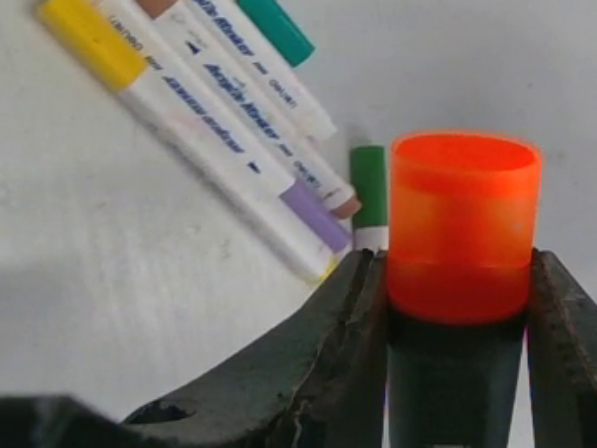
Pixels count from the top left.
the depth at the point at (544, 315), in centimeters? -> It's roughly 10.5 centimeters from the lens.
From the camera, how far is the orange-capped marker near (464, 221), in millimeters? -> Looks like 122 millimeters.
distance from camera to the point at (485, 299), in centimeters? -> 12.5 centimeters from the camera.
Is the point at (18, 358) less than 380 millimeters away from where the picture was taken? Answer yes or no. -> yes
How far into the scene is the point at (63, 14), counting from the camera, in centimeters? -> About 22.3 centimeters from the camera.
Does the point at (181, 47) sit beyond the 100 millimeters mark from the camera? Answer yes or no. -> yes
